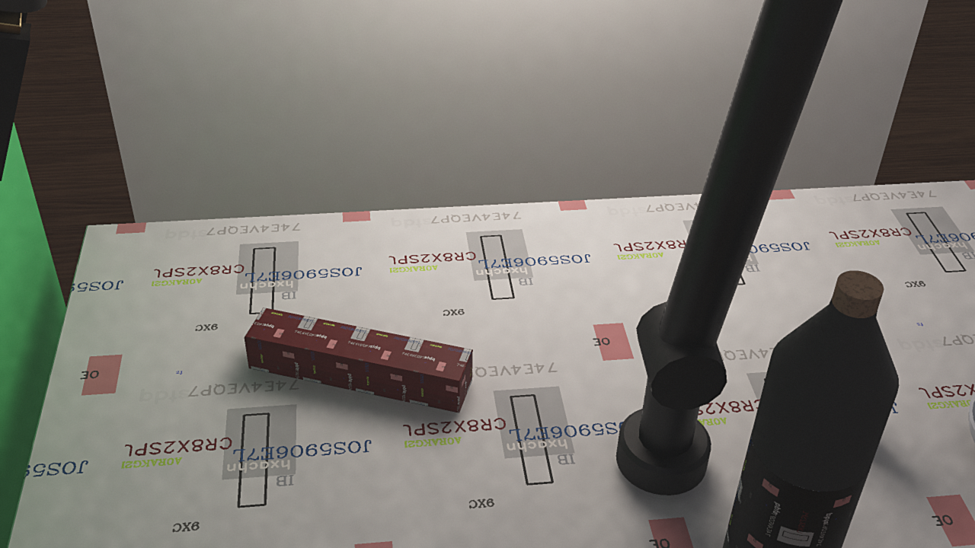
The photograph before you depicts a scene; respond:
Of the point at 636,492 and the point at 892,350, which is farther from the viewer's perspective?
the point at 892,350

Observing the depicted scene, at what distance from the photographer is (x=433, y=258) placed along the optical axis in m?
1.253

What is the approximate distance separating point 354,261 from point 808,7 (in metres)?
0.646

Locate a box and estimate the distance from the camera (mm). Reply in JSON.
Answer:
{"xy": [359, 359], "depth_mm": 1066}

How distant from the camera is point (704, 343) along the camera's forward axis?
90.9 cm

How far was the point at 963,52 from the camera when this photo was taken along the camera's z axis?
3.012 metres

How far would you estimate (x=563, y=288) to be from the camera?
1.219 meters

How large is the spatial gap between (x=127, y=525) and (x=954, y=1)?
2.982m

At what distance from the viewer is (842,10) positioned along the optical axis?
5.027 feet

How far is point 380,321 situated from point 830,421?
53.1 cm

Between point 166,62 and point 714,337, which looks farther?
point 166,62

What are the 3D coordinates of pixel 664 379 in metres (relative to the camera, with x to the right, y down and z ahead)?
(0.142, 0.085, 0.916)

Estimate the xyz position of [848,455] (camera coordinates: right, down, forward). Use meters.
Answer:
(0.250, 0.126, 0.789)

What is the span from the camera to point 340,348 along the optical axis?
1.077 metres

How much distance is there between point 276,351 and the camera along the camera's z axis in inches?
42.78

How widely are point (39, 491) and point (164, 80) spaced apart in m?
0.658

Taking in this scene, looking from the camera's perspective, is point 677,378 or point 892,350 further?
point 892,350

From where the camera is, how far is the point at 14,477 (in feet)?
3.735
